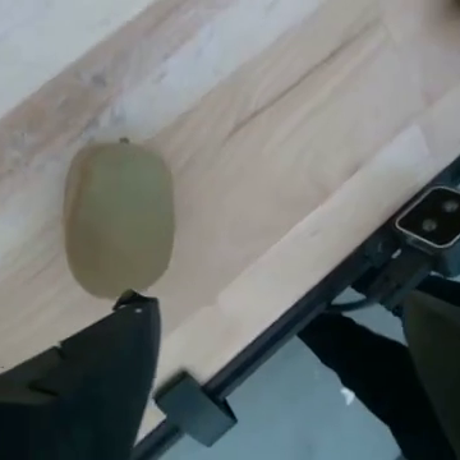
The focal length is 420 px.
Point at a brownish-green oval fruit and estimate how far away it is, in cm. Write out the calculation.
Location: (118, 205)
Edge pixels: (118, 143), (118, 294)
Apparent size = 294 − 143 = 151 px
Actual size ≈ 6.3 cm
Distance = focal length × actual size / apparent size = 420 × 6.3 / 151 = 17.5 cm
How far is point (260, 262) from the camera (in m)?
0.249
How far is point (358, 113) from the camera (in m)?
0.246
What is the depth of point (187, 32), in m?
0.197
